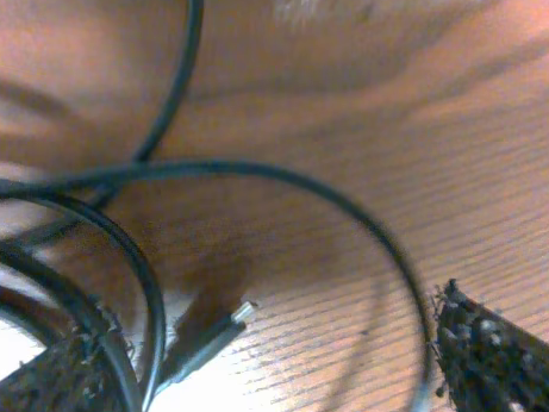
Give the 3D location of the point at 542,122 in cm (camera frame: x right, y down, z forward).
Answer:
(10.9, -3.4, 15.6)

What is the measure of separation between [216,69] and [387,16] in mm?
64

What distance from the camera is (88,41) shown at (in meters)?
0.107

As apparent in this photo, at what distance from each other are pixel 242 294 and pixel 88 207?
0.174 feet

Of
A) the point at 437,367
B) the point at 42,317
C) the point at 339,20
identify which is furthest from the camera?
the point at 339,20

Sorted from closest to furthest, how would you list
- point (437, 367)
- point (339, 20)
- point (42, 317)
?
1. point (437, 367)
2. point (42, 317)
3. point (339, 20)

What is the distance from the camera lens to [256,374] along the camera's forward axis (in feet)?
0.416

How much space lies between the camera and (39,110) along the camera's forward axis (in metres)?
0.105

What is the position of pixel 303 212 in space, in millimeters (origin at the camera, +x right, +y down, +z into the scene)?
(9, 2, 128)

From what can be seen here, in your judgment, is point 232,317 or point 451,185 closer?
point 232,317

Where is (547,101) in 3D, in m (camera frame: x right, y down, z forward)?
(0.111, -0.042, 0.156)

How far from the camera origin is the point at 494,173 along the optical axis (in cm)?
15.0

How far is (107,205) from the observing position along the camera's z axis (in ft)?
0.365

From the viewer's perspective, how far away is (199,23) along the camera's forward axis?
116mm

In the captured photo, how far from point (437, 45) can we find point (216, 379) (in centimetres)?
13.9

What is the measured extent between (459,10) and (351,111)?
0.194 ft

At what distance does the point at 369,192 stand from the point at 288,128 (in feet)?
0.120

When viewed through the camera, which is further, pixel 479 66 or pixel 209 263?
pixel 479 66

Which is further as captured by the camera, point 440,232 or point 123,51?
point 440,232

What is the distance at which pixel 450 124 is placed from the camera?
0.471 ft

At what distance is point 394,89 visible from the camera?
136 mm

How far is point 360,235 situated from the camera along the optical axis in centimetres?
13.5
